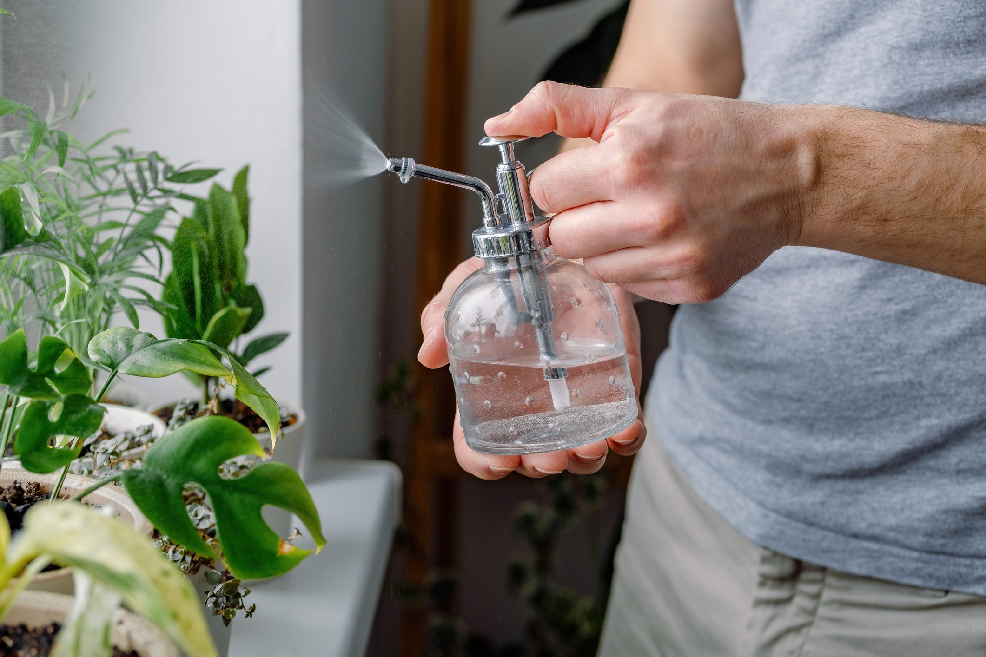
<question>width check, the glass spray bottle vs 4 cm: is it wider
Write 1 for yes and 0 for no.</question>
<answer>1</answer>
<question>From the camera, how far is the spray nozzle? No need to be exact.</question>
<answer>49 cm.</answer>
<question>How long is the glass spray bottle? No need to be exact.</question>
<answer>15 cm.</answer>
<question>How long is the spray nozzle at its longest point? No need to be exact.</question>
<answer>13 cm.</answer>
